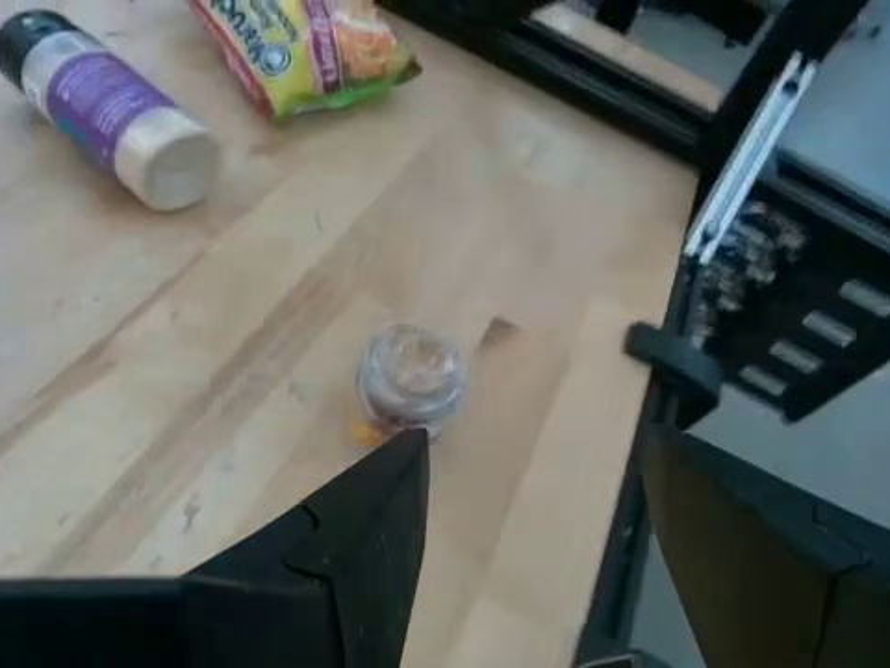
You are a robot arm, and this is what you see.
If the gripper was sweeping leftward in the camera view to line up with the packet at [316, 54] and stopped now, which describes its error, stopped short or overshot?

Stopped short

Pushing the packet at [316, 54] in a straight line until it touches the bottle at [130, 128]: which way does the packet at [316, 54] travel in the camera's view, right or left?

Left

